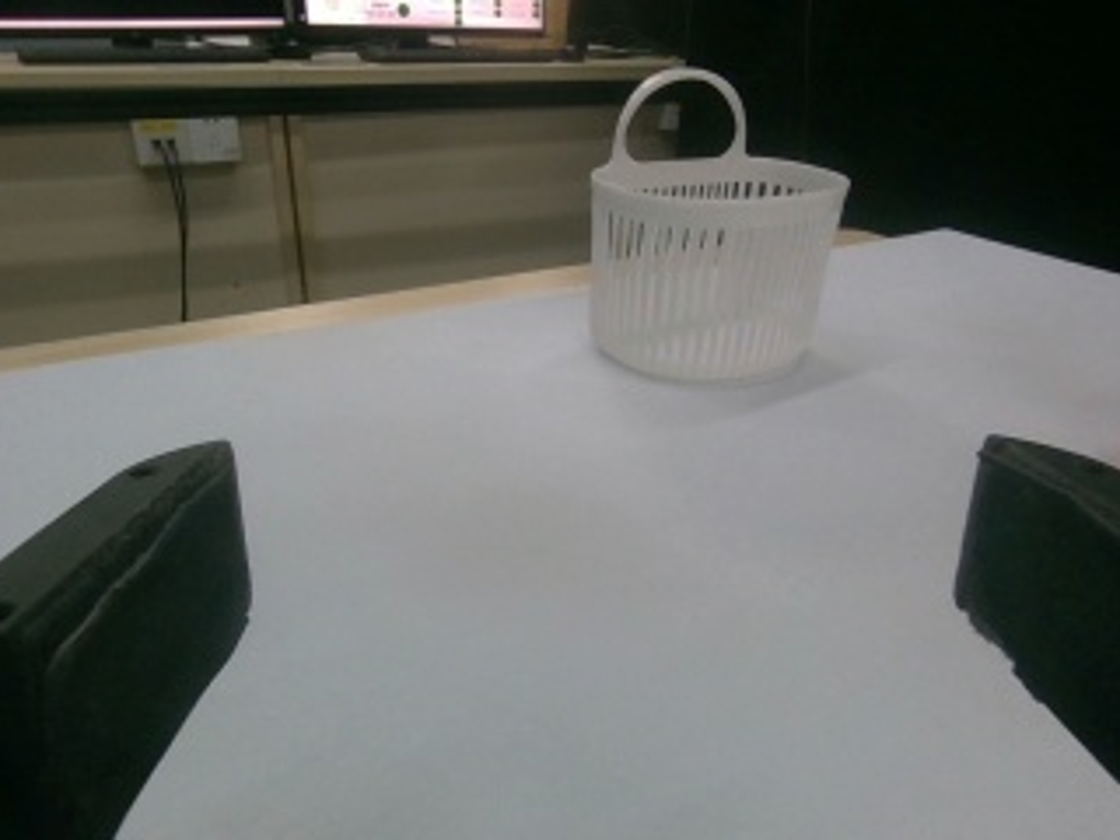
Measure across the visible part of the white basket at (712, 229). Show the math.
Actual size ≈ 11.8 cm
Edge pixels: (593, 202), (824, 258)
Size in pixels = √((824 - 593)² + (258 - 202)²) = 238 px
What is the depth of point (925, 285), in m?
0.530
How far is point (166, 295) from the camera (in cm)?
141.8
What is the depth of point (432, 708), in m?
0.209
